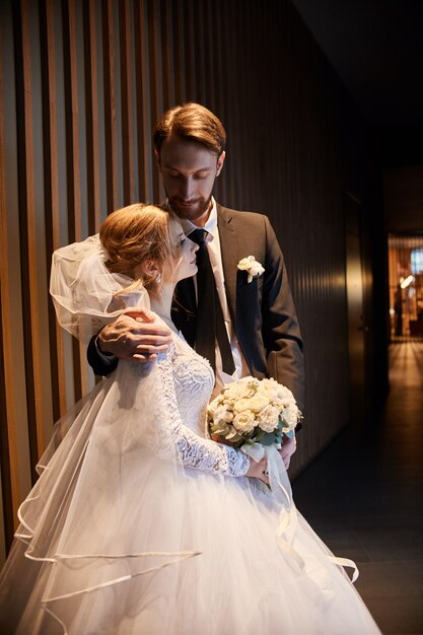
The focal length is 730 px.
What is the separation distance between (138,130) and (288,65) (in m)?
3.12

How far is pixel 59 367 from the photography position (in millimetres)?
2758

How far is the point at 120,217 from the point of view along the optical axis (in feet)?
6.99

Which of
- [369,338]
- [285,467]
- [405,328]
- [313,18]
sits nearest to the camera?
[285,467]

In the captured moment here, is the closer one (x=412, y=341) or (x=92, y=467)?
(x=92, y=467)

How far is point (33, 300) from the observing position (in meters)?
2.58

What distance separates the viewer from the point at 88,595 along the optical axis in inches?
70.6

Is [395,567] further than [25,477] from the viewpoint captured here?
Yes

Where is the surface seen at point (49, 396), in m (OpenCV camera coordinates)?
(-0.62, 0.30, 2.79)

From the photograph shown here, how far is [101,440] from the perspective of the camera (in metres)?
1.94

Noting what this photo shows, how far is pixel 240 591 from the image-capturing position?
191 cm

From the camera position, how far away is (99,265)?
206 centimetres

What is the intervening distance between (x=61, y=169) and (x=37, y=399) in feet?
2.91

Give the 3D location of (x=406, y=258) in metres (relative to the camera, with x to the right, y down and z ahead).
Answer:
(4.94, -1.50, 18.52)

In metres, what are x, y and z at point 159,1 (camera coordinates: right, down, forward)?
(-0.26, -1.56, 3.61)

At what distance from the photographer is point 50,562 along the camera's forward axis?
191cm

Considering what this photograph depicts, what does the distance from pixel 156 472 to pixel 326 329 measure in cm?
536

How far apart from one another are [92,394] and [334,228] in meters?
5.93

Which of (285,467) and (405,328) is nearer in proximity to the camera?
(285,467)

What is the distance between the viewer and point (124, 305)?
208cm

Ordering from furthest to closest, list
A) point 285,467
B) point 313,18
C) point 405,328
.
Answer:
1. point 405,328
2. point 313,18
3. point 285,467

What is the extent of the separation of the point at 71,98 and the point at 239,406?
1.47 m

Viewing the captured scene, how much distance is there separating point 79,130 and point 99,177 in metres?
0.22
